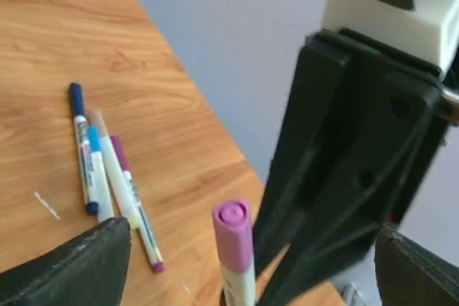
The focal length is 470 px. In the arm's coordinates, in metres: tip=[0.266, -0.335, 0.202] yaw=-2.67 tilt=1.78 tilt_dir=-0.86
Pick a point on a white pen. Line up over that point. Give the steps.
White pen: pixel (230, 215)
Where the gripper would land: (246, 238)
Error right in the picture ≈ -0.010 m
Error up in the picture ≈ 0.001 m
Picture right, in the arm's axes = (cos(yaw), sin(yaw)) = (cos(-2.67), sin(-2.67)) = (-0.891, -0.454)
Picture up, in the arm's axes = (-sin(yaw), cos(yaw)) = (0.454, -0.891)
Move = error right × picture right + error up × picture up = -0.010 × (-0.891, -0.454) + 0.001 × (0.454, -0.891) = (0.009, 0.004) m
Target = tip + move = (0.266, -0.335) + (0.009, 0.004) = (0.275, -0.331) m
Length of the move = √(0.009² + 0.004²) = 0.010 m
Lined up before the move (within 0.02 m)? 0.010 < 0.02, so yes
